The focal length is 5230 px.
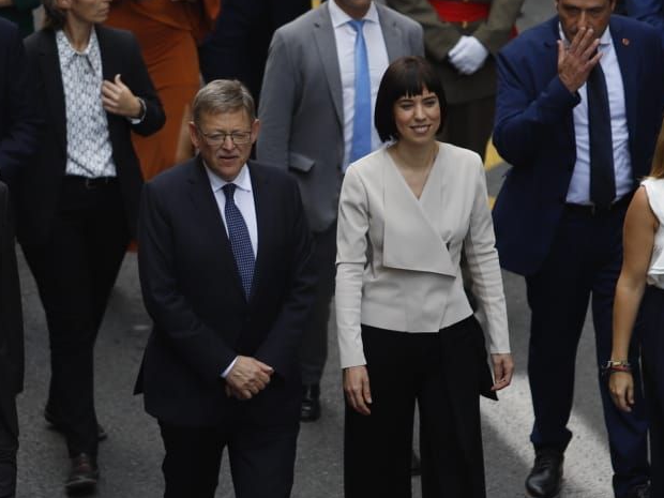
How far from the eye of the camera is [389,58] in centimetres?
2177

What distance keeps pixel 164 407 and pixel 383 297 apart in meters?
0.96

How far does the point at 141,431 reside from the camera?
75.1ft

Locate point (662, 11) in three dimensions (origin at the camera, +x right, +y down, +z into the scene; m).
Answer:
(1.49, -1.07, 23.59)

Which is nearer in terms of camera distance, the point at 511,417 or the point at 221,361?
the point at 221,361

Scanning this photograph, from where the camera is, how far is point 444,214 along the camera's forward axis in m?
19.1

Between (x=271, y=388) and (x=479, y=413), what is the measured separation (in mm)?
1385

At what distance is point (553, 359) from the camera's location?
846 inches

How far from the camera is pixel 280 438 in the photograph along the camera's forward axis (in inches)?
744

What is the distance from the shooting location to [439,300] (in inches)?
752

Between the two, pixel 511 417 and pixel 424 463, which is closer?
pixel 424 463

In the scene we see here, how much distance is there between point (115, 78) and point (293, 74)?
741 mm

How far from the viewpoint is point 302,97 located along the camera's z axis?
2165 cm

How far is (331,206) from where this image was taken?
22.0 meters

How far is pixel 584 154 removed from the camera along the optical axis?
21186 mm

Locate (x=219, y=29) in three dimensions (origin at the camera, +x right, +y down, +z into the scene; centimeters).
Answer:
(-55, -107, 2562)

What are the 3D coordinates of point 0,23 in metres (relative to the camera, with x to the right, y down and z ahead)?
(-1.34, -0.92, 21.19)

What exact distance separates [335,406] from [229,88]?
16.4 feet

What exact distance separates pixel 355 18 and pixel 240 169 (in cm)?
298

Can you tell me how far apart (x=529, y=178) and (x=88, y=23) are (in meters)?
1.91

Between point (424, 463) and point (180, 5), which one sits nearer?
point (424, 463)
